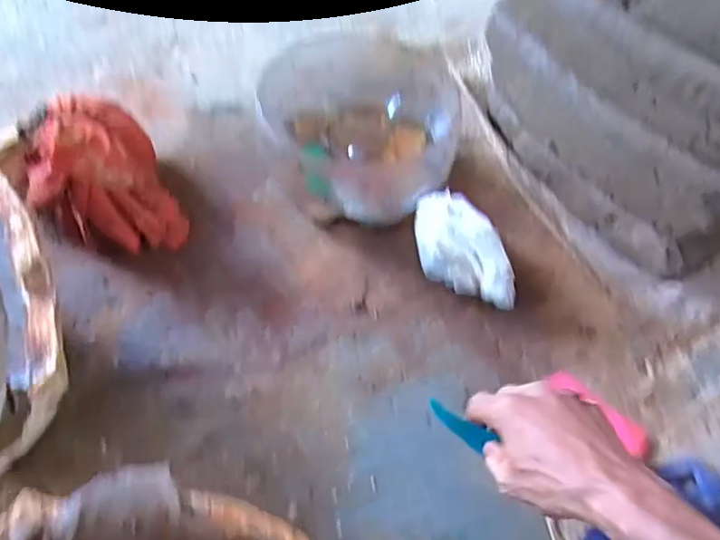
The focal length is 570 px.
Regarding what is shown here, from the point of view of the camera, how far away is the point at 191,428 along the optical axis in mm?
557

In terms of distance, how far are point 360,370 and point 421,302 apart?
112 millimetres

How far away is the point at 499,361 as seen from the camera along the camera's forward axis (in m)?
0.62

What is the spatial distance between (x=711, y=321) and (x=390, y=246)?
382 mm

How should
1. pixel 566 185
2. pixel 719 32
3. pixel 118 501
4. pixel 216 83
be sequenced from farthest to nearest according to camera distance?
1. pixel 216 83
2. pixel 566 185
3. pixel 719 32
4. pixel 118 501

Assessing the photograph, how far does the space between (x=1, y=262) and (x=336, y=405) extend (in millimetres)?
330

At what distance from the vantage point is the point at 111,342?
605 mm

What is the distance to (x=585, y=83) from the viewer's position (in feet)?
2.08

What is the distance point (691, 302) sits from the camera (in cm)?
67.2

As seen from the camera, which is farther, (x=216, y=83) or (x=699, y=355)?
(x=216, y=83)

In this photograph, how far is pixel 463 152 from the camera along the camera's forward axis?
0.82 m

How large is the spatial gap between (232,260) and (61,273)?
0.620 ft

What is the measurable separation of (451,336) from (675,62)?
1.140 ft

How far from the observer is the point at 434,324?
64.0 cm

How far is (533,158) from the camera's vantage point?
0.77 meters

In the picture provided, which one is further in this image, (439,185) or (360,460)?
(439,185)

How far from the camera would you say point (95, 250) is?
648 millimetres

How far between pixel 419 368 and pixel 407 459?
0.322 ft

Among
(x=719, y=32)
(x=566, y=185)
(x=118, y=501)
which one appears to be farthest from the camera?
(x=566, y=185)

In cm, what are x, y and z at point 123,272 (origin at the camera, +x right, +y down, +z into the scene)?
(-27.0, 0.3, 65.1)

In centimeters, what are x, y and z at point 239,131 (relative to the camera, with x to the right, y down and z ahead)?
(-16.9, -19.4, 79.8)

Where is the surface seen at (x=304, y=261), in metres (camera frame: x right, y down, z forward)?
(-0.065, -0.010, 0.672)

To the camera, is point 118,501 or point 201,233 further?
point 201,233
